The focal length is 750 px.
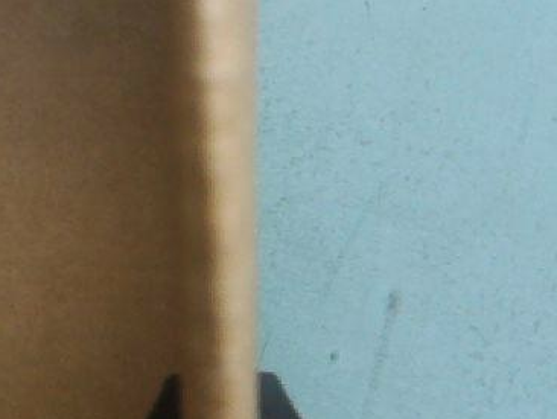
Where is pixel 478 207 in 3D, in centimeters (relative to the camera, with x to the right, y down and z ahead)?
(9.4, -0.1, 36.4)

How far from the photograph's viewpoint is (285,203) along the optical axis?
1.166ft

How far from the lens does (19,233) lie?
5.63 inches

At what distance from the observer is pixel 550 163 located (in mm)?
372

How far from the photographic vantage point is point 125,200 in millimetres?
142

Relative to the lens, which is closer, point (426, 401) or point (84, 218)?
point (84, 218)

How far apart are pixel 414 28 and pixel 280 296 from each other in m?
0.147

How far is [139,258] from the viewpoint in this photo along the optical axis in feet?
0.473

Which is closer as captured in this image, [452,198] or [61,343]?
[61,343]

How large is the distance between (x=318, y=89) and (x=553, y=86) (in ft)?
0.370

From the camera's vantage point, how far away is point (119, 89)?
0.453 feet

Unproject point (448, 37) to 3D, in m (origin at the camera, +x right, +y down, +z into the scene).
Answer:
(0.082, -0.083, 0.378)

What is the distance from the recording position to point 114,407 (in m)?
0.149

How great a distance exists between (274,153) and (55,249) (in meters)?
0.222

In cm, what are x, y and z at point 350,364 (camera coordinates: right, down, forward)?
(3.3, 7.1, 34.6)

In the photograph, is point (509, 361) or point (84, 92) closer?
point (84, 92)

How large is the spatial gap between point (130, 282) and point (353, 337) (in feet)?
0.713

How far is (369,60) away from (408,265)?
0.332 feet

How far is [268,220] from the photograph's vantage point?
353 mm

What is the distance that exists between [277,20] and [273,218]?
0.320 ft

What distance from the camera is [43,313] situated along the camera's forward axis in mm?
146
